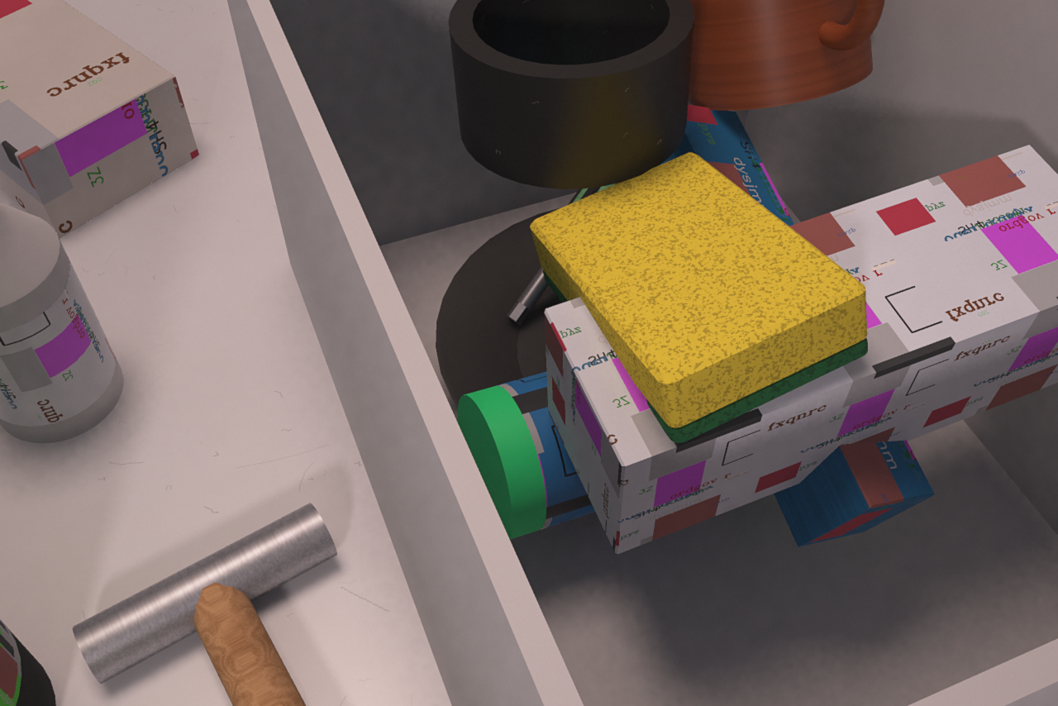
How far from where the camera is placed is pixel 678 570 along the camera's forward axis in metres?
0.473

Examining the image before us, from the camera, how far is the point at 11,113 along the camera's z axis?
58.2 centimetres

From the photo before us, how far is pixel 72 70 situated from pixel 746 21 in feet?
1.324

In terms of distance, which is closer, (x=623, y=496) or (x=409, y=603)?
(x=623, y=496)

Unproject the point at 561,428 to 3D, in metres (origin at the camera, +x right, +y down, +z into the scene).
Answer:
(0.013, 0.030, 0.405)

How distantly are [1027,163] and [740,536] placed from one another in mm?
204

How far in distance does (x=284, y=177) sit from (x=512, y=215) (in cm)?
19.6

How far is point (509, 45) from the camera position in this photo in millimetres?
437

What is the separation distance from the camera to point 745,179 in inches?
17.52

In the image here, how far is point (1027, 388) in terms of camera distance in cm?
41.2

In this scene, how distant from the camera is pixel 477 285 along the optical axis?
22.13 inches

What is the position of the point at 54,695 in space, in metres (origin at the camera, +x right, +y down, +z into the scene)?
(-0.200, 0.145, 0.435)

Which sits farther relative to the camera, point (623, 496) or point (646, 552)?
point (646, 552)

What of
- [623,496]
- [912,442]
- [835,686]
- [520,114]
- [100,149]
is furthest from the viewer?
[100,149]

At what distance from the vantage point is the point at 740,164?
17.69 inches

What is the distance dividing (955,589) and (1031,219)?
18.1 cm

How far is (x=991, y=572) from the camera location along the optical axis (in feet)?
1.556

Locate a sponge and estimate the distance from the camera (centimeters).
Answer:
(702, 293), 33.9 centimeters
